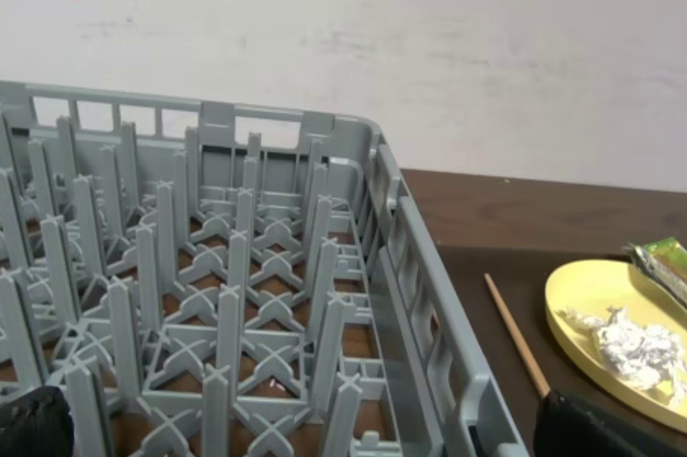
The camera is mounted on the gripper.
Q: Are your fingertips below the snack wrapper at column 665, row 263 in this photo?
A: Yes.
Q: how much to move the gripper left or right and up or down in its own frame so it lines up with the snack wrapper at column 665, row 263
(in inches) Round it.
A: Right 12 inches and down 5 inches.
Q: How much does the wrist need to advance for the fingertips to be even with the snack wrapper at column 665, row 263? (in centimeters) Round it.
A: ~30 centimeters.
